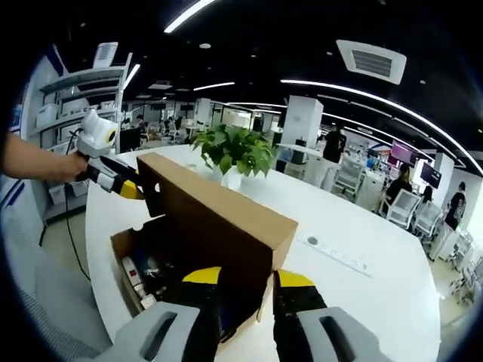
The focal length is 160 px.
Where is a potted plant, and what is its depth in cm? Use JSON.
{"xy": [238, 151], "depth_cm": 63.4}
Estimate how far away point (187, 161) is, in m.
1.081
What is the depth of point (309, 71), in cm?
279.3
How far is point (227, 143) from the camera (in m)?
0.613
